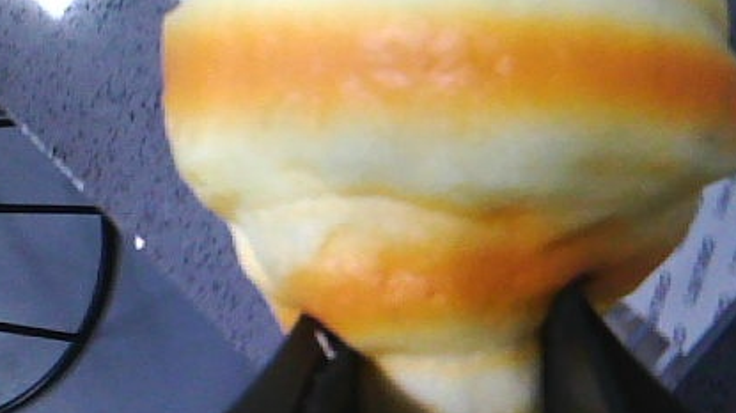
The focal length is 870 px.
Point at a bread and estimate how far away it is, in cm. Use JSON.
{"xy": [460, 91], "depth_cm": 9.2}
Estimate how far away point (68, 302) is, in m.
1.283
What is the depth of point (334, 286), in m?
0.098
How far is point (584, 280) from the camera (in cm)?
10.8
